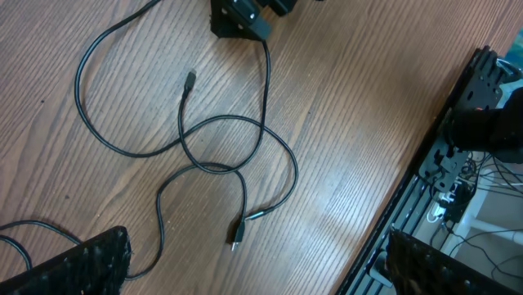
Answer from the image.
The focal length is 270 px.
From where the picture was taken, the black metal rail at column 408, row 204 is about 42.6 centimetres away.
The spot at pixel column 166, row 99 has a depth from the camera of 35.2 centimetres.
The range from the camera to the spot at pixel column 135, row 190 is 35.0 centimetres.
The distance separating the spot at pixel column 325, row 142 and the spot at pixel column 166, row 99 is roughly 23.6 centimetres.
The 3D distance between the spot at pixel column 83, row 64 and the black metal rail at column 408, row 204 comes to 50.6 centimetres.
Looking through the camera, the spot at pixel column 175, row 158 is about 35.9 centimetres away.
